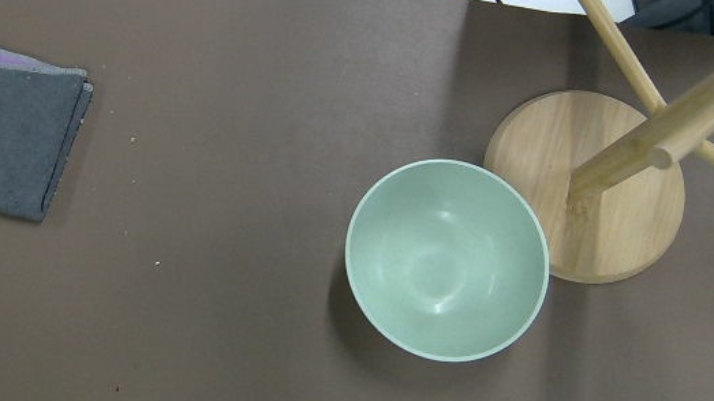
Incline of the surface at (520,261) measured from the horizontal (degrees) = 58
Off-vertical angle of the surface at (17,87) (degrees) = 88
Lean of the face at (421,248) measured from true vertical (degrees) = 80
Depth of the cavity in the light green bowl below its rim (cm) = 4.6
